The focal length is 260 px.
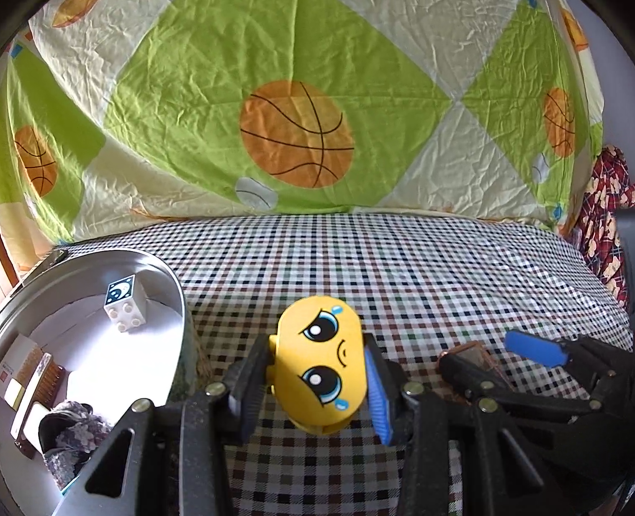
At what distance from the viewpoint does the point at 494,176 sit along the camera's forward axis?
0.365 m

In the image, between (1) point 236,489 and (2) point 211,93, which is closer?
(1) point 236,489

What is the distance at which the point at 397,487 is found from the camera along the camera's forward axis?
3.71 inches

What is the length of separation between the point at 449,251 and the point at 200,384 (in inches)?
12.88

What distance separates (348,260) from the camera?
29.4cm

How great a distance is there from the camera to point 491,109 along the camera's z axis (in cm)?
29.9

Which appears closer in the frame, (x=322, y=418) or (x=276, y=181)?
(x=322, y=418)

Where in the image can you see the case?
[468,354]

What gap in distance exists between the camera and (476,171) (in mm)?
361

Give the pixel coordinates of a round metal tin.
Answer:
(179, 300)

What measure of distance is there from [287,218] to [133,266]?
0.249m

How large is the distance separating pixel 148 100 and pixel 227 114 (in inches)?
4.96

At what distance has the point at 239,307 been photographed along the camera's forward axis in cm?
22.4

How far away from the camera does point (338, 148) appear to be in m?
0.333

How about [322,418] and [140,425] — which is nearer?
[140,425]

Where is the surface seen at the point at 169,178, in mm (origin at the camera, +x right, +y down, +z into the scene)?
(-228, -128, 338)

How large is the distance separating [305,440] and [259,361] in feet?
0.242

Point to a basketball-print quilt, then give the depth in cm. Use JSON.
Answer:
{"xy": [296, 132], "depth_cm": 31.4}

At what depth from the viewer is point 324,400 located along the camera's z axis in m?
0.090

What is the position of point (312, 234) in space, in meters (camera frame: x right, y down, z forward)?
(-0.006, -0.032, 0.346)
